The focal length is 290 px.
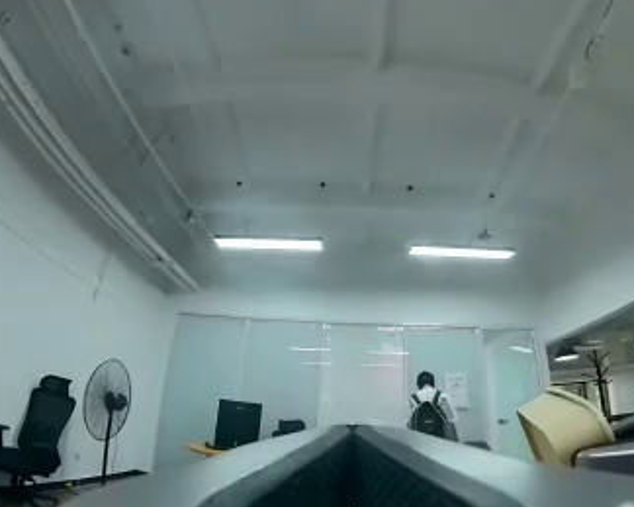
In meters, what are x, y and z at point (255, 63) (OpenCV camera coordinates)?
(-0.585, -1.711, 2.484)

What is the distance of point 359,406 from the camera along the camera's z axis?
3451 millimetres

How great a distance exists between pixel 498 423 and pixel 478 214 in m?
2.961

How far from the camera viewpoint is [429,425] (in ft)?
6.533

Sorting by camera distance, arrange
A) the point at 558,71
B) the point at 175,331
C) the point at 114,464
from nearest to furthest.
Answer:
the point at 558,71 → the point at 114,464 → the point at 175,331

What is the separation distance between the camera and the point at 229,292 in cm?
437.6

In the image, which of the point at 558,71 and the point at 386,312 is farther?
the point at 386,312

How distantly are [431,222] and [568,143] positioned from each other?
1.970 metres

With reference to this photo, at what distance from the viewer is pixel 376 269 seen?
441.6 cm

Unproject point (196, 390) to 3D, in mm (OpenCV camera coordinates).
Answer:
(-1684, 1816, 3685)

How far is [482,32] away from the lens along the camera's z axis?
6.248 ft

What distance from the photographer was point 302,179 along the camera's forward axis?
3680mm

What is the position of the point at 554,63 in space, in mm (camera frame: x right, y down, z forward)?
(2001, -1766, 1902)

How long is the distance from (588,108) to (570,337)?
10.465 feet

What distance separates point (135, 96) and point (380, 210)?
9.940 feet

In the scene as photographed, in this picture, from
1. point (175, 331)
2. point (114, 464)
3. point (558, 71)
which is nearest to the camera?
point (558, 71)

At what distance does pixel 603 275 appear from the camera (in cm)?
267.3

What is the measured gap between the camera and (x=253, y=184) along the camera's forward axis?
3.849 m

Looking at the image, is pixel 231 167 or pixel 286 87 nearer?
pixel 286 87

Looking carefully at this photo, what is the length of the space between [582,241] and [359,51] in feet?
12.176

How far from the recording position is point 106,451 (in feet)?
7.199

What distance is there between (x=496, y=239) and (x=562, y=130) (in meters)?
2.006
